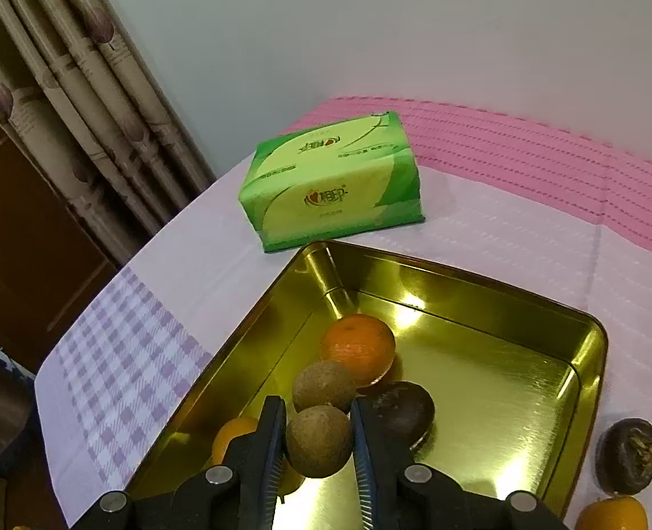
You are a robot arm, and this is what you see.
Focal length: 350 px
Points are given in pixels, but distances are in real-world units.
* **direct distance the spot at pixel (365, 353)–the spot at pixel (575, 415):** 4.4 in
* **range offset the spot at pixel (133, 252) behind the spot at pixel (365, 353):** 32.7 in
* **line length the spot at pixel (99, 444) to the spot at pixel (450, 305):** 10.9 in
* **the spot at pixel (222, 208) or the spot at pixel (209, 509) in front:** The spot at pixel (209, 509)
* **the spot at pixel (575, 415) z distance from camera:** 5.0 in
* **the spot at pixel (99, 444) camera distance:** 8.4 in
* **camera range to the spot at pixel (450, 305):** 7.3 in
